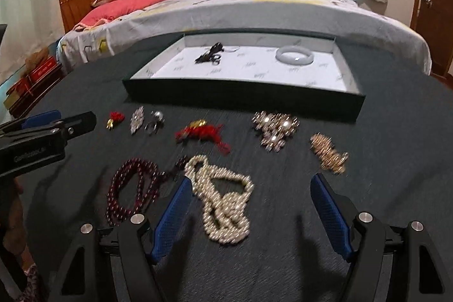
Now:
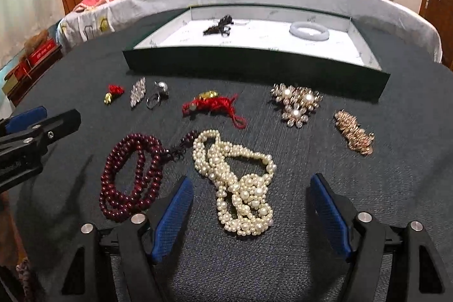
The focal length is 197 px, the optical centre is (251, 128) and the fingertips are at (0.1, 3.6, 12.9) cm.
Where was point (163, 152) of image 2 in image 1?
[160, 174]
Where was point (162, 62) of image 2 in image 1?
[157, 92]
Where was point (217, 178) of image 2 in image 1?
[204, 196]
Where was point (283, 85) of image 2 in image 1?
[263, 113]
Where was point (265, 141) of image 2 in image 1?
[245, 164]
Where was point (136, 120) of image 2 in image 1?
[136, 147]
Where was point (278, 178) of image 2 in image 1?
[255, 195]
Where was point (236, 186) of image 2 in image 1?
[219, 203]
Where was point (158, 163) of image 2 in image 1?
[155, 183]
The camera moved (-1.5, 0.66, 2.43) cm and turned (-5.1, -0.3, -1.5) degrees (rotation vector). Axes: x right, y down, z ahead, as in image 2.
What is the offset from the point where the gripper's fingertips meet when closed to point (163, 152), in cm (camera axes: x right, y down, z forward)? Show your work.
Match in image 1: (160, 174)
Lens distortion: too large to triangulate
Depth by eye: about 13.3 cm
Right of the camera: about -6.4 cm
Down from the camera: about 1.8 cm
From the fingertips = (right, down, depth) - fingertips = (-6.4, 1.8, 13.3) - (0.1, 3.6, 12.9) = (-6.5, -1.8, 0.4) cm
Between the fingers? no
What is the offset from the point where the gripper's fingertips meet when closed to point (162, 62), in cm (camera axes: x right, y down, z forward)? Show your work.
Match in image 1: (157, 92)
Lens distortion: too large to triangulate
Depth by eye: about 21.1 cm
Right of the camera: about -10.8 cm
Down from the camera: about -8.0 cm
From the fingertips = (right, down, depth) - fingertips = (-10.8, -8.0, 21.1) - (0.1, 3.6, 12.9) = (-10.9, -11.6, 8.2) cm
Between the fingers? no
